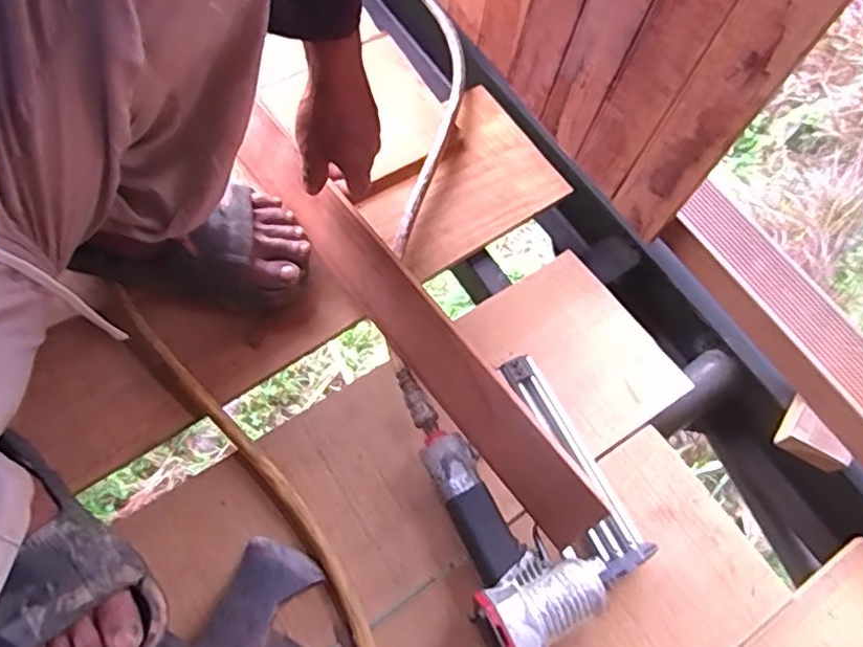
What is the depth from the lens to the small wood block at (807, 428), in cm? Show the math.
Opposite edges: (791, 402), (848, 467)
Physical size across the view ≈ 8.5 cm
Size in the image = √((848 - 791)² + (467 - 402)²) = 86 px
Focal length ≈ 620 px
Distance = focal length × physical size / size in the image = 620 × 8.5 / 86 = 61.3 cm
